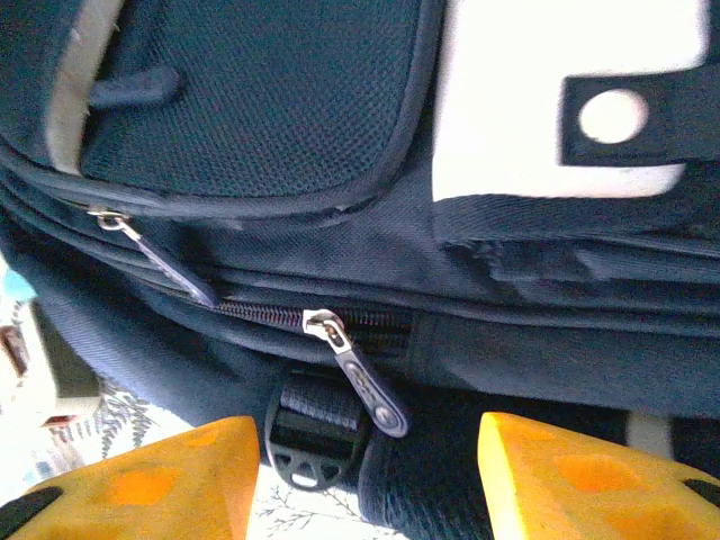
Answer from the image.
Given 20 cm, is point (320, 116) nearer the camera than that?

yes

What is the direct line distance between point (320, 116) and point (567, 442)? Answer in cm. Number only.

9.9

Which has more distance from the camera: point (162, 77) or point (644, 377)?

point (162, 77)

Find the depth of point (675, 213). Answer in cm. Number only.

10.0

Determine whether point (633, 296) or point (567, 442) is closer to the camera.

point (567, 442)

